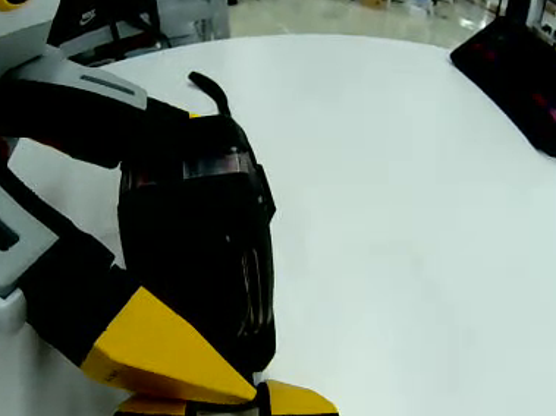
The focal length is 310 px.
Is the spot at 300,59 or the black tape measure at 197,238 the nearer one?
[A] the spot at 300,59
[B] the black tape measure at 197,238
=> B
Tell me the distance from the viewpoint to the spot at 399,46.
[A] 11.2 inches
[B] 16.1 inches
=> B
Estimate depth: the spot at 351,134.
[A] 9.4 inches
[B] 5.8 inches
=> A
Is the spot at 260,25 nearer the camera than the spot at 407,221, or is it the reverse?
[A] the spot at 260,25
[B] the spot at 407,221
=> B
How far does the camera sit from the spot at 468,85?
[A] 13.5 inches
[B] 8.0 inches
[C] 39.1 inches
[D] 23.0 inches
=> A
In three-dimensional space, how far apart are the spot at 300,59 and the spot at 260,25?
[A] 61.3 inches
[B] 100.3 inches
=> B
